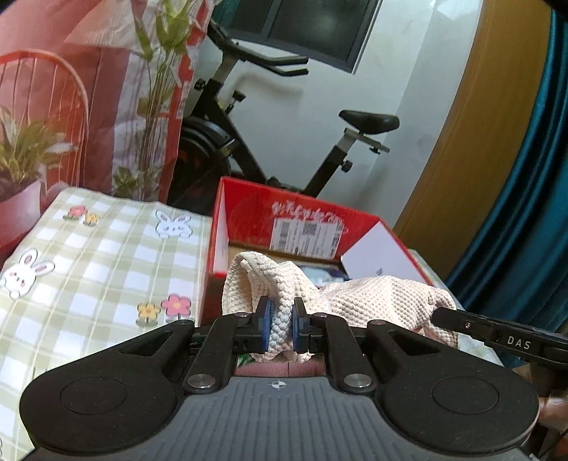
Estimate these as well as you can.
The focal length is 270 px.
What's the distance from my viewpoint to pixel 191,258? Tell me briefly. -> Looks like 42.1 cm.
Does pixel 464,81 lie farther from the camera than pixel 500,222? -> No.
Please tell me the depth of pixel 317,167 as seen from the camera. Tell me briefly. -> Around 135.0 cm.
